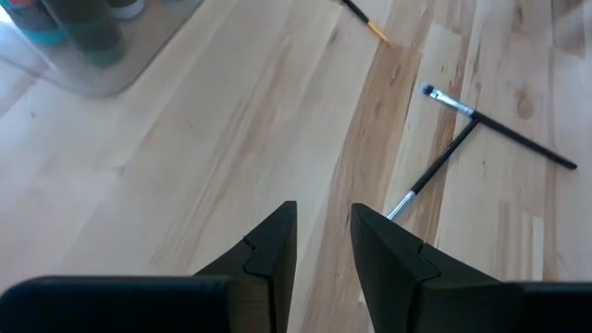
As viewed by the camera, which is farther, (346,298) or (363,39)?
(363,39)

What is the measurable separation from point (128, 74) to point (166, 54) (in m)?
0.033

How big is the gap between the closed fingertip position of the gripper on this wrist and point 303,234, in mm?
98

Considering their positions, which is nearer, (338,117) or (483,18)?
(338,117)

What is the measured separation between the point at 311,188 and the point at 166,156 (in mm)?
103

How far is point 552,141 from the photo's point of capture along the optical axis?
27.4cm

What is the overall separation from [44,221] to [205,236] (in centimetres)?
9.6

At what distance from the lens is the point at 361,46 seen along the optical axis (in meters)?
0.276

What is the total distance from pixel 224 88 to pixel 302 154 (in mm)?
81

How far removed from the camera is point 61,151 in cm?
19.6

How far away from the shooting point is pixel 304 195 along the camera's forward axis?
21.4 centimetres

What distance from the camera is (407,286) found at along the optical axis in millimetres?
63

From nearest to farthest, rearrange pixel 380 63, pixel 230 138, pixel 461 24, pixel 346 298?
pixel 346 298
pixel 230 138
pixel 380 63
pixel 461 24

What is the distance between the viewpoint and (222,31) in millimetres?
255

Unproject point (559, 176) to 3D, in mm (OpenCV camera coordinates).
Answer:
(230, 6, 260)

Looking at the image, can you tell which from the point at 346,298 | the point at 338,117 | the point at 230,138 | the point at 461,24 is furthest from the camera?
the point at 461,24

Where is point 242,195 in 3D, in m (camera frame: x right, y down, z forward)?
(-0.038, 0.018, 0.207)

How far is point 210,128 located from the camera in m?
0.221

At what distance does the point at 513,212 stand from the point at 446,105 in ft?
0.342

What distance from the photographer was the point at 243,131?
0.736ft

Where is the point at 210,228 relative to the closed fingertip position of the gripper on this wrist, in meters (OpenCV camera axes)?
(-0.067, 0.020, 0.086)

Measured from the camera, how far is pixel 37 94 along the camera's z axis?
20.7cm

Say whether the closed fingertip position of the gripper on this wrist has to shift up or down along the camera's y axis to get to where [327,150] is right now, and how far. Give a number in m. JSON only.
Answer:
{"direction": "up", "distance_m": 0.033}

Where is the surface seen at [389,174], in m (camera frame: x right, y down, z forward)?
(0.071, 0.004, 0.233)

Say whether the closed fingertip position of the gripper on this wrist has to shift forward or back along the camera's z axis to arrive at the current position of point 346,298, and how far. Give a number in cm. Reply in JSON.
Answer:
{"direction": "forward", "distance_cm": 8.4}

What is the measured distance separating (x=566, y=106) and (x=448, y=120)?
0.139 meters

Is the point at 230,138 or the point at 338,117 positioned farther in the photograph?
the point at 338,117
